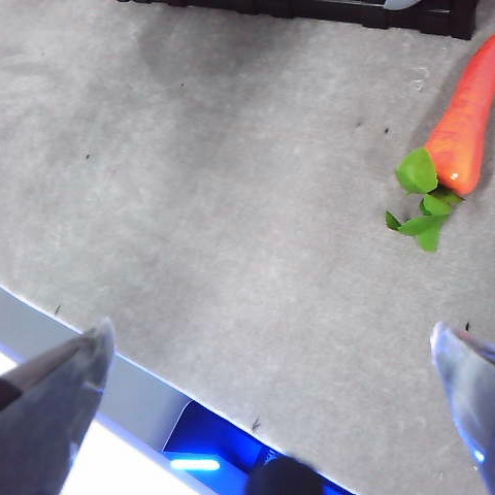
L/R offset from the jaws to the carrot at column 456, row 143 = right by 12.2 centimetres
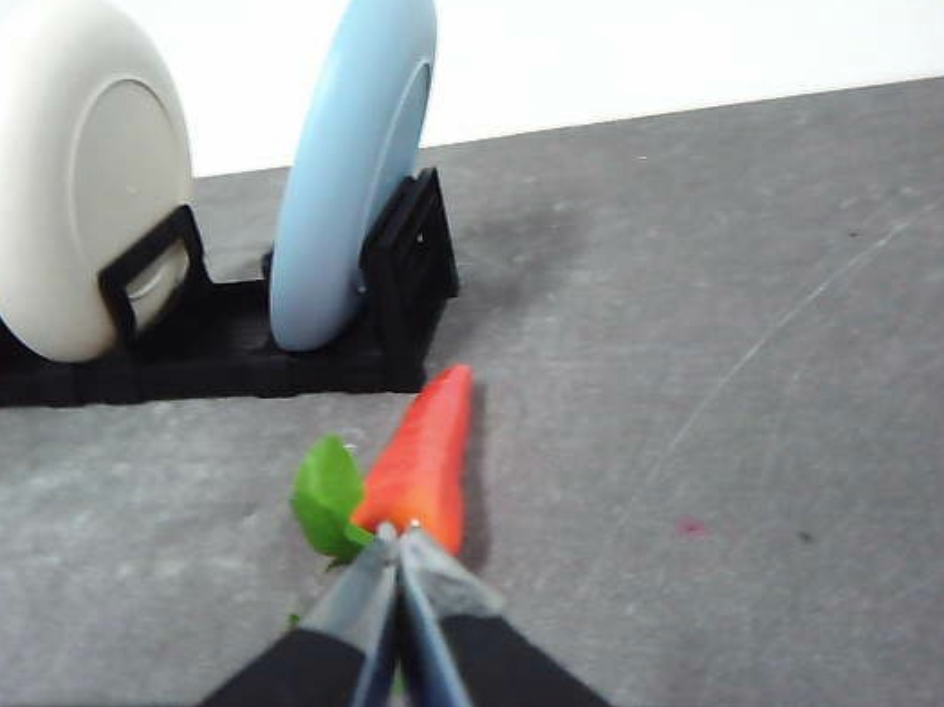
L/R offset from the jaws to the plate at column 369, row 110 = left by 1.2 centimetres
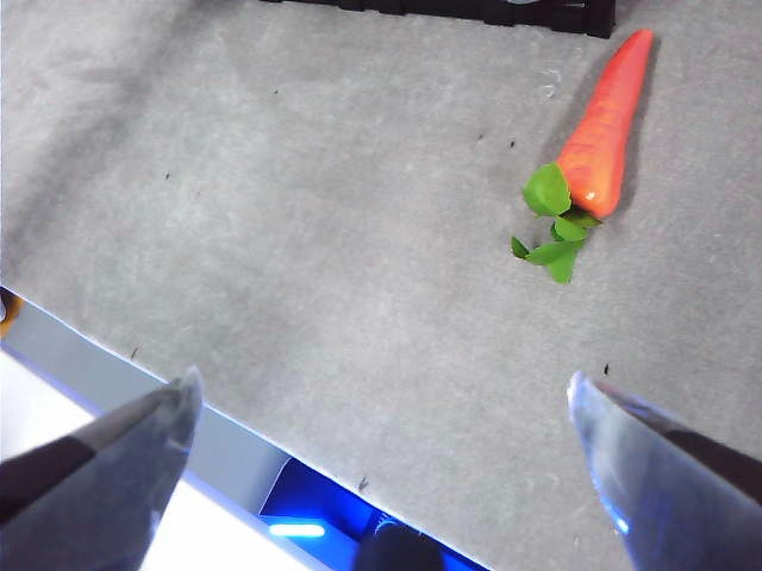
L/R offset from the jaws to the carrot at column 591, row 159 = right by 11.9 centimetres
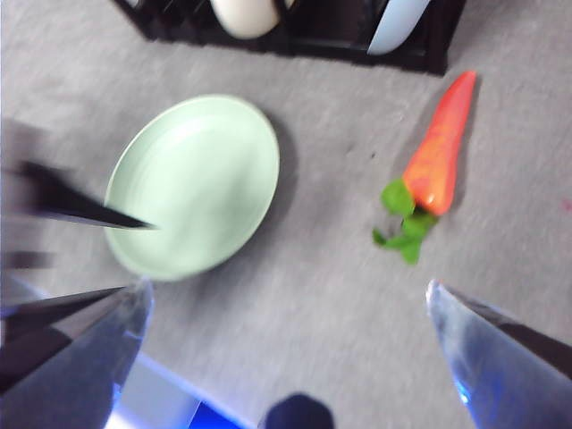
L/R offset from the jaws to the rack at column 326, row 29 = right by 3.8 centimetres
